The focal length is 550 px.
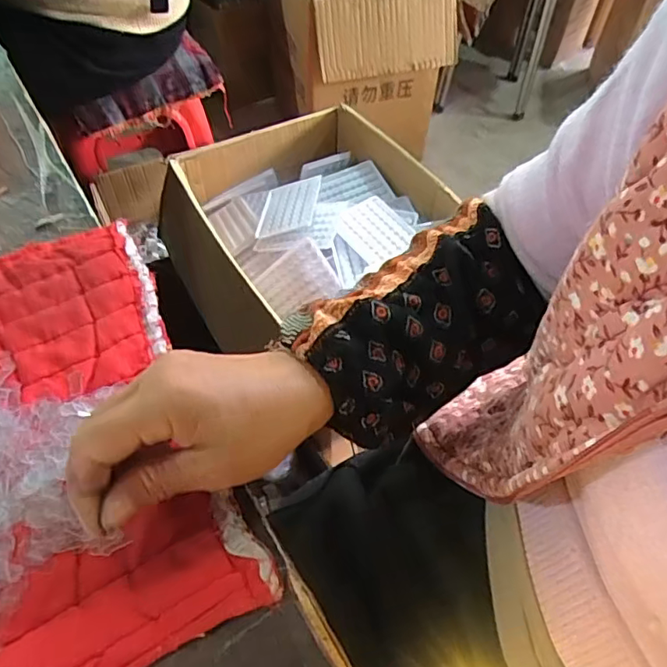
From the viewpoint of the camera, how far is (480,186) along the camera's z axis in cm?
192.6

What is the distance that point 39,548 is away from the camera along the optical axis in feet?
0.93

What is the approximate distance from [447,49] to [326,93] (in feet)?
1.08

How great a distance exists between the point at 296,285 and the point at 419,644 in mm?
505

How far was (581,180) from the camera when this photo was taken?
0.27 m

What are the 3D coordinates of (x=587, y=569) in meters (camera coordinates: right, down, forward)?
(0.131, 0.122, 0.284)

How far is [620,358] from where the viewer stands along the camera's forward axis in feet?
0.64

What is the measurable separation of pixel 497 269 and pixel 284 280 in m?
0.47

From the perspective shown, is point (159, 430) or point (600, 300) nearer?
point (600, 300)

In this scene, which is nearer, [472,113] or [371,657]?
[371,657]

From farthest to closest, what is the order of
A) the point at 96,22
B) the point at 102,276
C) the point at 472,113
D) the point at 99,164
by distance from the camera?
the point at 472,113 > the point at 99,164 > the point at 96,22 > the point at 102,276

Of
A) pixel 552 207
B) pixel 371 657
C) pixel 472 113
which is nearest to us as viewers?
pixel 552 207

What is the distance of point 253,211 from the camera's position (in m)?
0.89

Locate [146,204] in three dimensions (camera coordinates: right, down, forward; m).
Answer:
(-0.415, -0.288, 1.225)

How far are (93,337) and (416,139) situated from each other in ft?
5.28

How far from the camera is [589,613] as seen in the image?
27.9 cm

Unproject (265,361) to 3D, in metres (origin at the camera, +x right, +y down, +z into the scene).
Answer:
(-0.036, 0.015, 0.289)

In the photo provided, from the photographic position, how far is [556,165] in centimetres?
28.9

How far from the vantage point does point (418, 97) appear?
62.73 inches

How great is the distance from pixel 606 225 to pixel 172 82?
1102 mm

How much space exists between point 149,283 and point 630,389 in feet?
1.05

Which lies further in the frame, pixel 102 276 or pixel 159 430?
pixel 102 276

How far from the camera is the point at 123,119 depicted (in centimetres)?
110.0
